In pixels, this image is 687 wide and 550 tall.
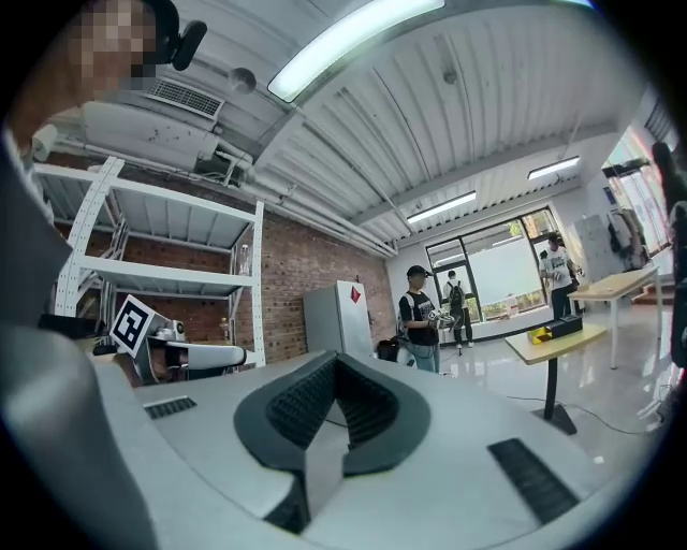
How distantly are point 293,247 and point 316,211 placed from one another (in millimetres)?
597

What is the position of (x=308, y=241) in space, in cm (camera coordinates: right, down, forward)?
(-45.6, -44.8, 222.9)

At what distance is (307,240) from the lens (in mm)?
2222

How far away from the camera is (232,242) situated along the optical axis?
1187 millimetres

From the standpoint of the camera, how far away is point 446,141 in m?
1.42

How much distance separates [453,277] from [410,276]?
235.8cm

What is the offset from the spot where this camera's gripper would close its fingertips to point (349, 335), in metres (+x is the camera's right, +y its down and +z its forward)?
(0.084, 0.537, 1.369)

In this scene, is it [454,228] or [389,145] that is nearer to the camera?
[389,145]

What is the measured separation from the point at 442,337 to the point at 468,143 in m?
3.77

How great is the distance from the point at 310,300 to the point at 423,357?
127.3 centimetres

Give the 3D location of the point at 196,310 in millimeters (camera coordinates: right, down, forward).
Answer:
(-1134, 298, 1016)

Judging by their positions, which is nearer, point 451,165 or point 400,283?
point 451,165

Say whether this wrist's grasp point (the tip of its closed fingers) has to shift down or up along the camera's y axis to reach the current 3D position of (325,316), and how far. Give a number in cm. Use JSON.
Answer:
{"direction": "down", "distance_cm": 37.5}

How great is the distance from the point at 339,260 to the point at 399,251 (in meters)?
2.25

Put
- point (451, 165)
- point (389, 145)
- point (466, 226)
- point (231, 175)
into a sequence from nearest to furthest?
point (231, 175) < point (389, 145) < point (451, 165) < point (466, 226)

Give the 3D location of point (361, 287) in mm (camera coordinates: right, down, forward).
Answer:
(228, 163, 1840)

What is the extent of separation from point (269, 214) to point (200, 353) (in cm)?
197.4

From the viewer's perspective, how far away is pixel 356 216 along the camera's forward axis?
2.82 metres

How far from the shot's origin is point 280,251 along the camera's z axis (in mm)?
1821

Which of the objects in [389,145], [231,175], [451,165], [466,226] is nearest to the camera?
[231,175]

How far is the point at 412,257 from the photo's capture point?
402.8cm

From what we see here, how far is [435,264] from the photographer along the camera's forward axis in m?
3.83

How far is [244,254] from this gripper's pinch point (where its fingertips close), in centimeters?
103.9

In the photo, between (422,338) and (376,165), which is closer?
(422,338)

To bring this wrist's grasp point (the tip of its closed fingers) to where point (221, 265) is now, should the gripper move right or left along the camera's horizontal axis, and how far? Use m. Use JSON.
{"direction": "left", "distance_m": 1.057}

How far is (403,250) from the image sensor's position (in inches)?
164.58

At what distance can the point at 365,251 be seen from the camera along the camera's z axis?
3558 millimetres
